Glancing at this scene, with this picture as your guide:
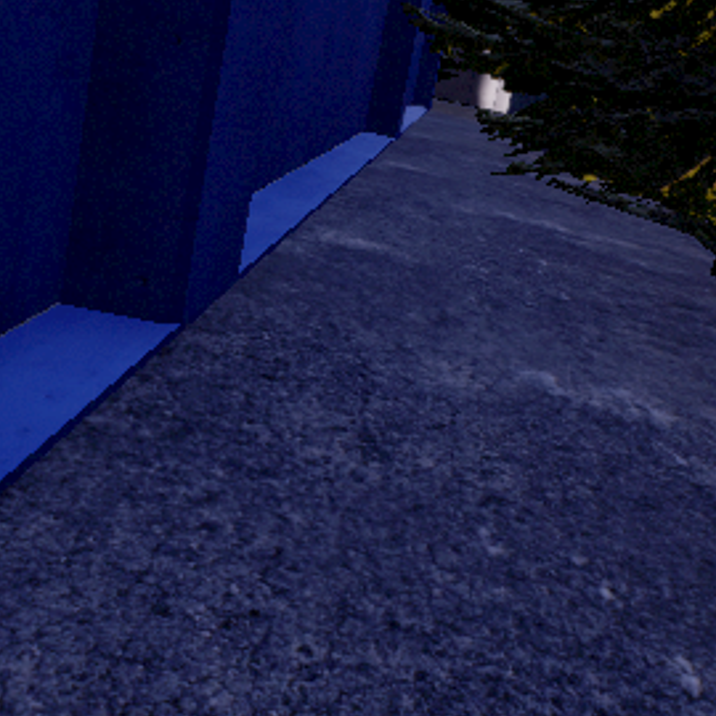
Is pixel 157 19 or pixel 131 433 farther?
pixel 157 19

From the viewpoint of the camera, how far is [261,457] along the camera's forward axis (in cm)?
297

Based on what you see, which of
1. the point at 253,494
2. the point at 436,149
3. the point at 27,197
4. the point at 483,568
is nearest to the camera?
the point at 483,568

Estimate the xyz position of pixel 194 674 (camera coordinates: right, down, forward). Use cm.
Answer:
(-33, 66, 204)

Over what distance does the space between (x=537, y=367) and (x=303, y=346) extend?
3.84 ft

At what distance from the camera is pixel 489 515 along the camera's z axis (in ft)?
9.27

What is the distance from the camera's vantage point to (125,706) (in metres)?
1.94

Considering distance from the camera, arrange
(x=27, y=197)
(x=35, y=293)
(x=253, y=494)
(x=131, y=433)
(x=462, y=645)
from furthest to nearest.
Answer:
(x=35, y=293) > (x=27, y=197) > (x=131, y=433) > (x=253, y=494) > (x=462, y=645)

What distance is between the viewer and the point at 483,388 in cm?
386

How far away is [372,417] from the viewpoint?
3.39 metres

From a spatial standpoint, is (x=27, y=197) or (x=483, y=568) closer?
(x=483, y=568)

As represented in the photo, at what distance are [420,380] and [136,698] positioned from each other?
2.09m

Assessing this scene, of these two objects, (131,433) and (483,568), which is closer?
(483,568)

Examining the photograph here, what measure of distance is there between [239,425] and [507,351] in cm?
173

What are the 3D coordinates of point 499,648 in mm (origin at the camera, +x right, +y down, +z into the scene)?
(373, 712, 2233)

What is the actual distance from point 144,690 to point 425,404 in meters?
1.83

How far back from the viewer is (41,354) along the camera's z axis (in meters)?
3.36

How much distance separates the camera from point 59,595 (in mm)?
2223

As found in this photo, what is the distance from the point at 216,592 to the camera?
7.55 ft

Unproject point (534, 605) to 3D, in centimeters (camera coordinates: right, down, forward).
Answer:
(50, 67, 241)

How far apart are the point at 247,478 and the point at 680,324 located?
12.2ft

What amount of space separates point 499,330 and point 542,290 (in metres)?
1.17

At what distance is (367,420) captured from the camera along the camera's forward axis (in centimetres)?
336
